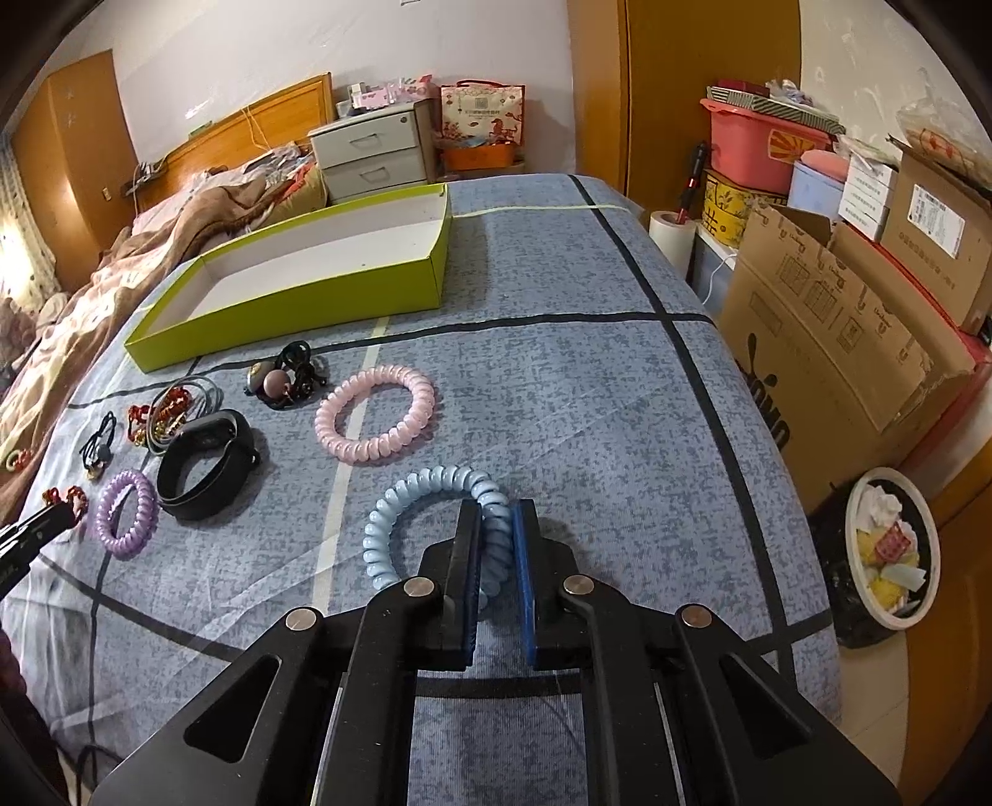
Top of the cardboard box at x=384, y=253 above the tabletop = 32 mm.
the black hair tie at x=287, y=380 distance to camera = 175 mm.
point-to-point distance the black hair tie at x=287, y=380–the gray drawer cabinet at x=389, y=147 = 1279 mm.
